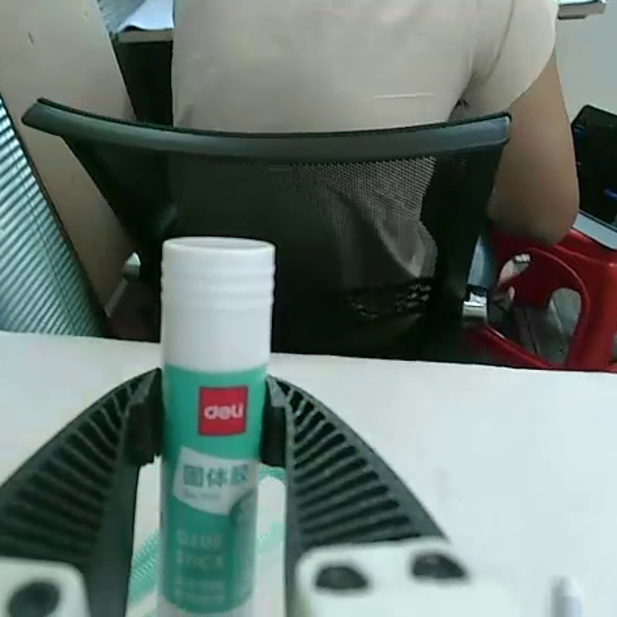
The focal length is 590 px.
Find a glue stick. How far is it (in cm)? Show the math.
Position in the image: (217, 293)
Endpoints: (163, 427), (260, 428)
Size in pixels = sqrt((260 - 163)**2 + (428 - 427)**2) = 97 px
Real size ~ 2.1 cm
Depth = focal length * real size / size in pixels = 590 * 2.1 / 97 = 12.8 cm
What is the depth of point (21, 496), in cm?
9.4
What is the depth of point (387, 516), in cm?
8.9
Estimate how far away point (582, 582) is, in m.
0.366
